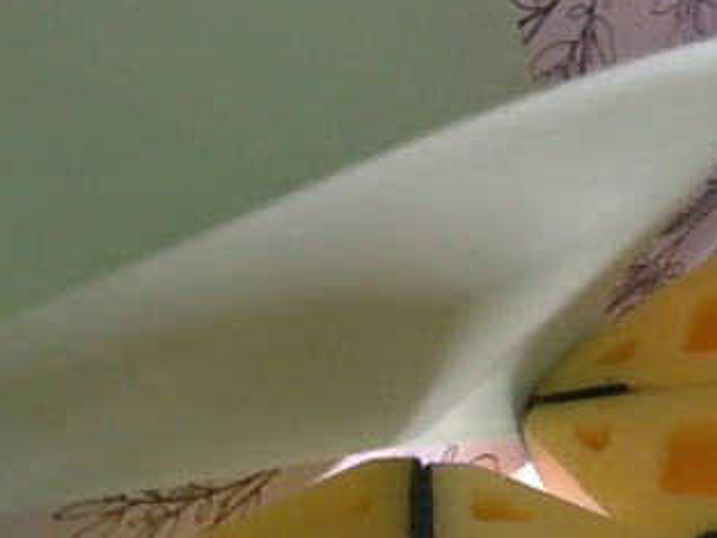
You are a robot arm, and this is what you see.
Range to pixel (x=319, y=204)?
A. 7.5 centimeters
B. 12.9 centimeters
A
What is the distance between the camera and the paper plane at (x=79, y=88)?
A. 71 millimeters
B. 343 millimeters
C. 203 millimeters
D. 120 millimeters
A
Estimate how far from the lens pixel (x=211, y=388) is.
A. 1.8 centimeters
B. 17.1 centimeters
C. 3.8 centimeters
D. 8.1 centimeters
D
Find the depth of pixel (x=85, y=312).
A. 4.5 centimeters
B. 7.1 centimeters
B
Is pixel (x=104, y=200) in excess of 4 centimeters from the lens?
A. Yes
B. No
A
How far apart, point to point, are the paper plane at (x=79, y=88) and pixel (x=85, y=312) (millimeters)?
18 millimeters.
